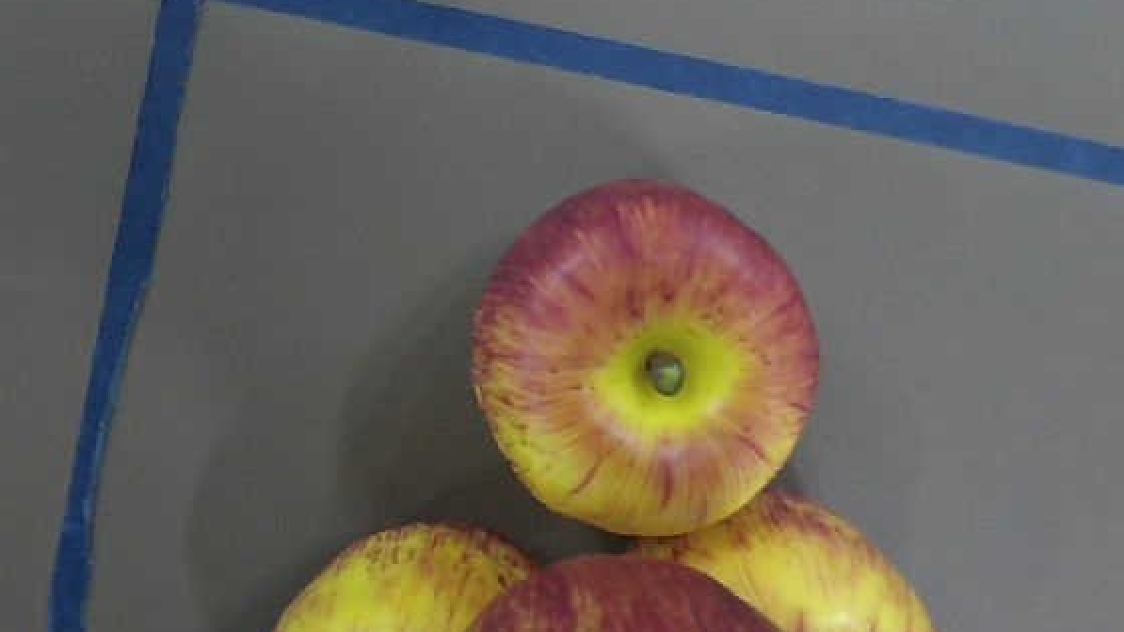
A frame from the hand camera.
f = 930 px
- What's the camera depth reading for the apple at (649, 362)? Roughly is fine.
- I'd estimate 17 centimeters.
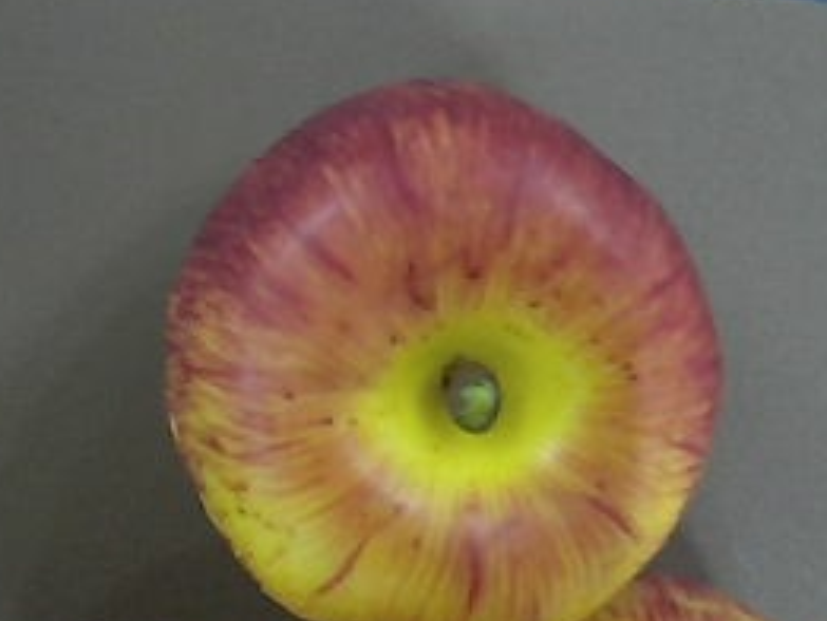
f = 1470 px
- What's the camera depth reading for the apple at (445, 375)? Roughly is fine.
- I'd estimate 16 centimeters.
